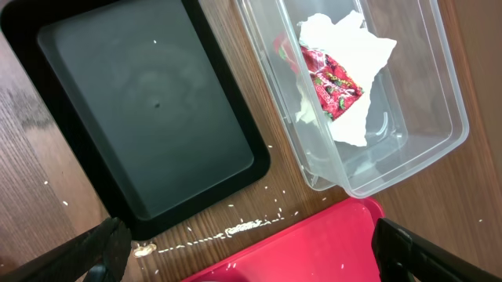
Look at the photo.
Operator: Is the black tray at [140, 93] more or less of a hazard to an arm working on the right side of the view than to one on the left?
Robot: less
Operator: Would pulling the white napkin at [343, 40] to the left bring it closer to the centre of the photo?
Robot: yes
